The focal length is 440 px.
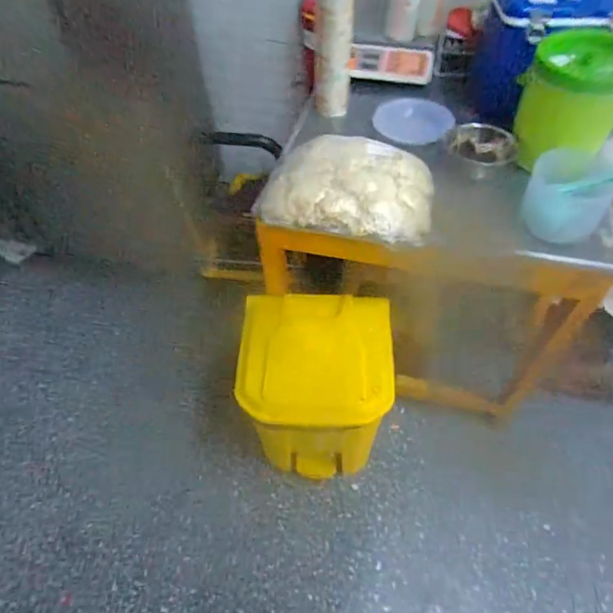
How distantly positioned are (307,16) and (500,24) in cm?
64.4

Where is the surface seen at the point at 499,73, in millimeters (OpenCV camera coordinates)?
(553, -669, 1272)

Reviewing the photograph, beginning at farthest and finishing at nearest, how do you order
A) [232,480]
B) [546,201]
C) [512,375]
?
1. [232,480]
2. [512,375]
3. [546,201]

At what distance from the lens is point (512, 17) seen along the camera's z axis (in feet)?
3.998

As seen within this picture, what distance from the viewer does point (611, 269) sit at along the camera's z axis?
3.254 ft

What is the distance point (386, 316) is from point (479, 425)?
1.689ft

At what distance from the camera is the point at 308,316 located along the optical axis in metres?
1.213

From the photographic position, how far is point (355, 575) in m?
1.311

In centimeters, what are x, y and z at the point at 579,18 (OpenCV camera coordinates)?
(71.8, -75.7, 116.6)

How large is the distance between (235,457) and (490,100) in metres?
1.370

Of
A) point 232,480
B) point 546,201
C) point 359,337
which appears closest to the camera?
point 546,201

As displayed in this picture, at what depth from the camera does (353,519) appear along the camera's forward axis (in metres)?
1.383

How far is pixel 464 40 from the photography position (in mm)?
1470

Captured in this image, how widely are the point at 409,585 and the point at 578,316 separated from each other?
885 millimetres

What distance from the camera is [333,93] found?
50.03 inches

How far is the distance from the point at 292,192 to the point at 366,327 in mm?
426

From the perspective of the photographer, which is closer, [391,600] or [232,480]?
[391,600]

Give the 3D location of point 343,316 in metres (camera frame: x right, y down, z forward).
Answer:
(0.102, 0.026, 1.206)

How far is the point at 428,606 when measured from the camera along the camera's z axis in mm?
1239

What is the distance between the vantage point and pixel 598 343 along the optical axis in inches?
67.31

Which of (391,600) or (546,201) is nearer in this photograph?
(546,201)

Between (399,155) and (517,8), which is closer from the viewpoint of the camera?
(399,155)

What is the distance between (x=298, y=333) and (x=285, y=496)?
0.593 metres
